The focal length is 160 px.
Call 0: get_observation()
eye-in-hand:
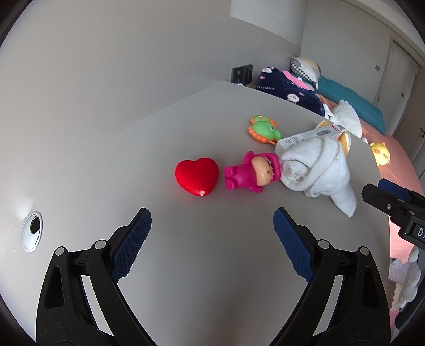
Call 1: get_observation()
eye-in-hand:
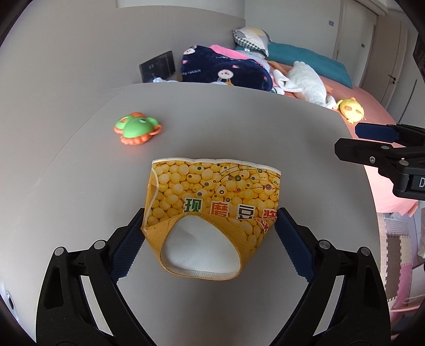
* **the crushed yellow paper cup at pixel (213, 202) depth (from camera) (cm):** 11.0
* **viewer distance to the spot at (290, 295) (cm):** 8.9
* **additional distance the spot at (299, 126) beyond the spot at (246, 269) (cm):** 10.7
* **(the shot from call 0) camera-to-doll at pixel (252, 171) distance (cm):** 16.5
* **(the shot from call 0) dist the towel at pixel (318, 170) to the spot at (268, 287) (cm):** 12.3
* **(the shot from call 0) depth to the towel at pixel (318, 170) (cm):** 14.3
